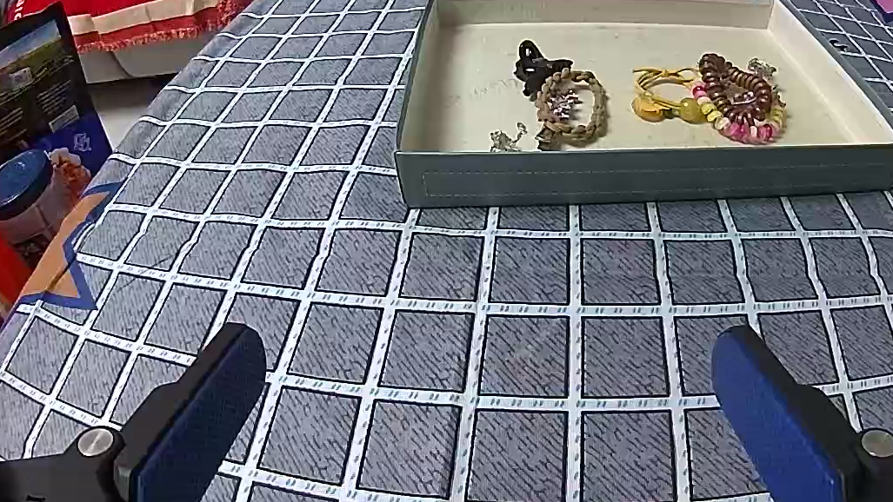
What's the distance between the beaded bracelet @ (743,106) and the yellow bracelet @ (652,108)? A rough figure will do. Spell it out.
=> two inches
